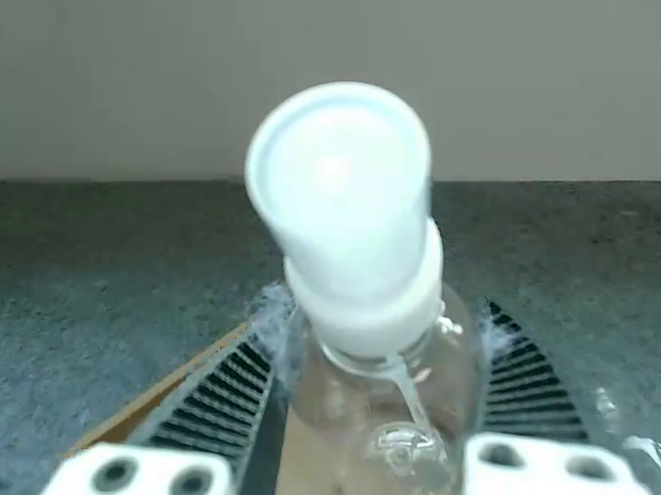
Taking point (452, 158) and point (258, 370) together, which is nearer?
point (258, 370)

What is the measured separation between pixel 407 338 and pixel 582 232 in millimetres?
324

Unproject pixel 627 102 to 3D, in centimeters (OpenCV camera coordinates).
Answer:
(20.4, -9.9, 33.1)

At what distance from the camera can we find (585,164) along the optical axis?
366mm

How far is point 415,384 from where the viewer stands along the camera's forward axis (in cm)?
10.7

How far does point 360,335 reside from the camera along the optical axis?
9.3 centimetres

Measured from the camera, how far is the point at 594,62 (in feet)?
1.029

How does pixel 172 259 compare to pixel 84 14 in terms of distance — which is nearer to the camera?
pixel 84 14

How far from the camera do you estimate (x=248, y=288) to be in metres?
0.352

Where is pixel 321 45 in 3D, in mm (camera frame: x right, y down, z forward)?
(-6, -133, 316)

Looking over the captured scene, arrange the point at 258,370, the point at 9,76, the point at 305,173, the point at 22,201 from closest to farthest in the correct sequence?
the point at 305,173
the point at 258,370
the point at 9,76
the point at 22,201

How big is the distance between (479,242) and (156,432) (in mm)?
316

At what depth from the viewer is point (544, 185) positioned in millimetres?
413

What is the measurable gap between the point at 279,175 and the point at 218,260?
12.41 inches

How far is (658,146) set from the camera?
13.86 inches

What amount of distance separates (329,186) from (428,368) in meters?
0.056

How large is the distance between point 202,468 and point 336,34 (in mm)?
291

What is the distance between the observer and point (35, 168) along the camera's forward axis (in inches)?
15.85

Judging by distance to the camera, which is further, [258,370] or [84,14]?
[84,14]

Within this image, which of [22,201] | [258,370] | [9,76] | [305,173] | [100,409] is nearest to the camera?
[305,173]

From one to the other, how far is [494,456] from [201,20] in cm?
31.2

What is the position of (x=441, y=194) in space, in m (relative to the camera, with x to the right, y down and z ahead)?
(0.095, -0.045, 0.412)

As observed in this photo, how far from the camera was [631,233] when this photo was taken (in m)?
0.364
